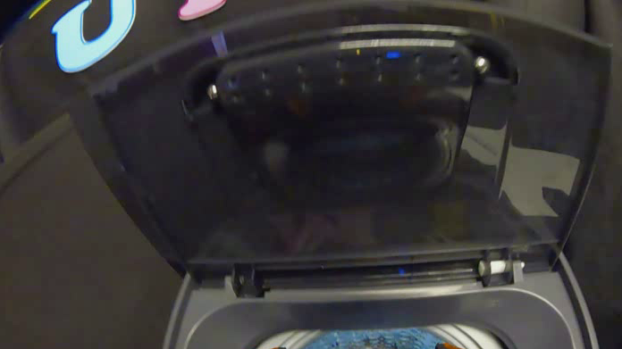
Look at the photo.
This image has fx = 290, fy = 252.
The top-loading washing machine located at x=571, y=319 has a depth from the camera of 5.1 inches.
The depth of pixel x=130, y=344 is 7.7 inches.
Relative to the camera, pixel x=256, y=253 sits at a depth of 9.1 inches.
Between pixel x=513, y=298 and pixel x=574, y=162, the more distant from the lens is pixel x=513, y=298.
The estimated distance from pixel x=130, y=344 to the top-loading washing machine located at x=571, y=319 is 15.5 inches.
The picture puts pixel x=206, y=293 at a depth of 9.7 inches.
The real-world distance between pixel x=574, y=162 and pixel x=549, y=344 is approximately 6.7 inches.
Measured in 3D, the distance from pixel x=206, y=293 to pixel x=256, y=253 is 3.1 inches.
